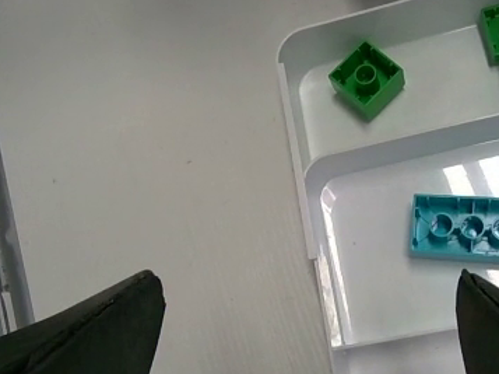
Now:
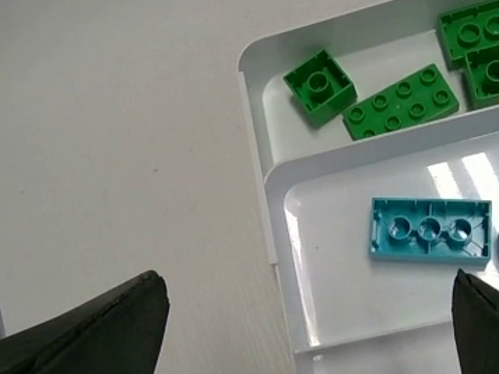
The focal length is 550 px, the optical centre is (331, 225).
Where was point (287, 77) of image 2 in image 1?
[331, 69]
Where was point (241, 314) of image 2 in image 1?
[274, 309]
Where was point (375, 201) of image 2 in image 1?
[416, 197]
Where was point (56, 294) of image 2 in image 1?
[87, 285]
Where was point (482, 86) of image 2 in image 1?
out of view
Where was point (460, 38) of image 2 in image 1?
out of view
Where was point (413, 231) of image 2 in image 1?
[455, 229]
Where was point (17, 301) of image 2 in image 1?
[47, 291]
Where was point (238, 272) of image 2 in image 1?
[272, 266]
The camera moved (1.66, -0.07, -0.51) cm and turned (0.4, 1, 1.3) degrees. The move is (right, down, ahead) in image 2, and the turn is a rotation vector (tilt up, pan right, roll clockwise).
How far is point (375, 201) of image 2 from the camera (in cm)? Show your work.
Match in image 1: (416, 197)
Lens distortion: small
With the camera's turn undone = (416, 197) rotated by (-0.4, -1, -1.3) degrees = (406, 199)
Shift in x = 406 - 375 = 31 px
Pixels from centre = 406 - 331 = 75 px
Depth = (focal length · move right - pixels from centre · move ahead) / shift = (550 · 1.66 - 75 · (-0.51)) / 31 = (913 - (-38.25)) / 31 = 951.25 / 31 = 30.7 cm
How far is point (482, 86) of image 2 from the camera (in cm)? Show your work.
Match in image 1: out of view, so can't triangulate
Depth ≈ 32.2 cm
